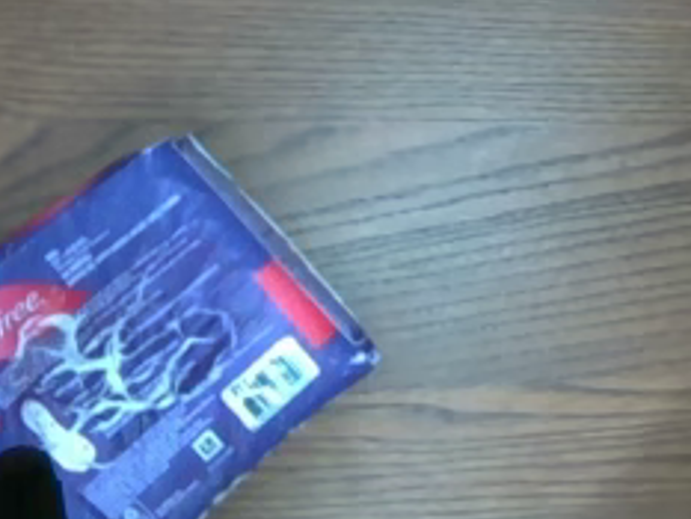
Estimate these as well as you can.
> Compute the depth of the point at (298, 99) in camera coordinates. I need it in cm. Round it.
44 centimetres.
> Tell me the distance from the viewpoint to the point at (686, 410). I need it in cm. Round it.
45 centimetres.
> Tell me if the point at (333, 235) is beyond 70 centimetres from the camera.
No.
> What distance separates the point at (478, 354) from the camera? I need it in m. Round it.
0.44 metres.
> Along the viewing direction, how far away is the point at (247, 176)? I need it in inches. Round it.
17 inches.
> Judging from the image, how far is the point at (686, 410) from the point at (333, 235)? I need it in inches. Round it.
7 inches.
